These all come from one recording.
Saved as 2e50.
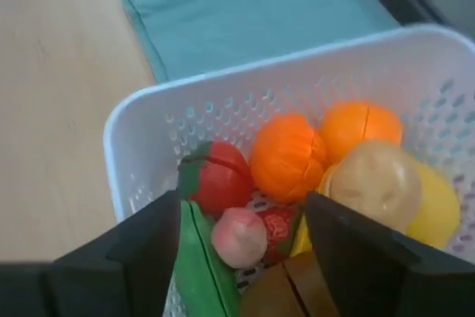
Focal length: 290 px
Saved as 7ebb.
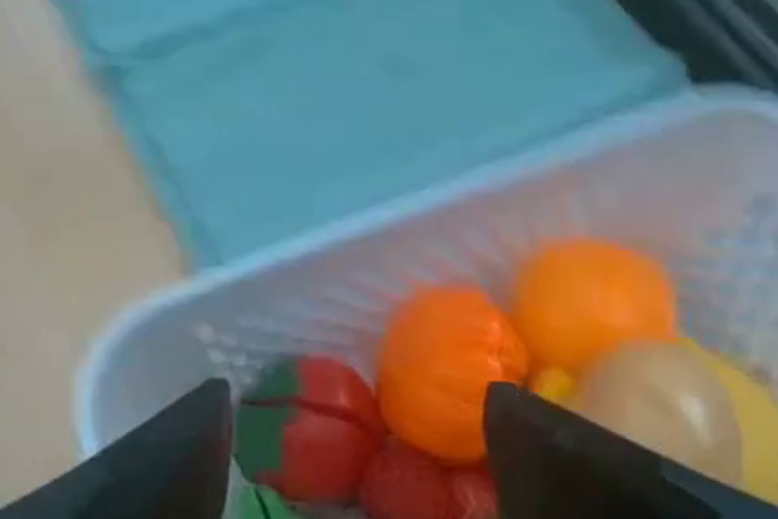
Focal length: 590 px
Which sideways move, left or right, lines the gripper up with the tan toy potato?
Right
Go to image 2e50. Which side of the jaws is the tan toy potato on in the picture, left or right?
Right
